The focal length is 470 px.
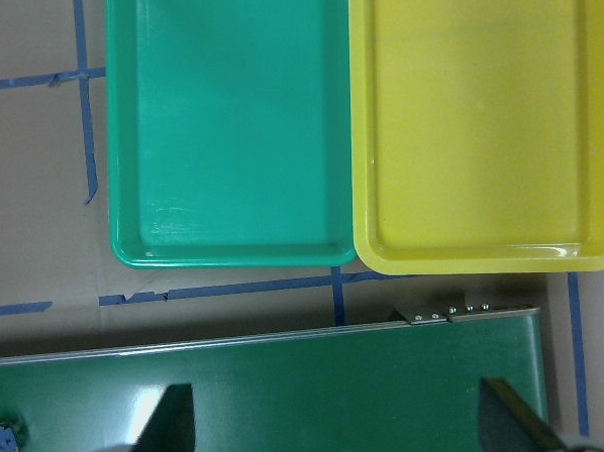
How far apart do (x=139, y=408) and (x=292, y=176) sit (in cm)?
26.0

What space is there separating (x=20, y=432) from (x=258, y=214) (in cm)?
29.5

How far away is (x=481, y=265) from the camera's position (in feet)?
1.470

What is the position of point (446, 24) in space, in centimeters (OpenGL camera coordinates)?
(14.6, 20.3, -47.1)

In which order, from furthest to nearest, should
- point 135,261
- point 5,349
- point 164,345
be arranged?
1. point 5,349
2. point 135,261
3. point 164,345

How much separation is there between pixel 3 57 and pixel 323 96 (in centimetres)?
34.0

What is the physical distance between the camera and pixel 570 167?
1.541ft

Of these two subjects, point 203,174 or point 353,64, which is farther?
point 203,174

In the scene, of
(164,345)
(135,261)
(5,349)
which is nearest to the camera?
(164,345)

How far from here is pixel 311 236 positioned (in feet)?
1.570

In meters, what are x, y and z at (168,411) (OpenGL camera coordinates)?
(-0.036, -0.050, -0.126)

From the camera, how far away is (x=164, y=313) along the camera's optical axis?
1.605ft

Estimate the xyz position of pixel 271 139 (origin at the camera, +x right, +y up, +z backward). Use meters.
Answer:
(-0.031, 0.088, -0.478)

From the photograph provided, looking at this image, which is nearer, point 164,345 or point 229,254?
point 164,345

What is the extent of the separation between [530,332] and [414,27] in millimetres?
311

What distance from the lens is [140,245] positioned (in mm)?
480

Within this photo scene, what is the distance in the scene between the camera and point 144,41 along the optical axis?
48.0 cm

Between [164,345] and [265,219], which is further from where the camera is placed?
[265,219]

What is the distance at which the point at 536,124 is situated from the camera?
47.0 cm

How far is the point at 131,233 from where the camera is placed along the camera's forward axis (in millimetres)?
476

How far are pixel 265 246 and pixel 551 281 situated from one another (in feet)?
0.956

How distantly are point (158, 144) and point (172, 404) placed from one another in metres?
0.393

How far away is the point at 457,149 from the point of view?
1.552 ft
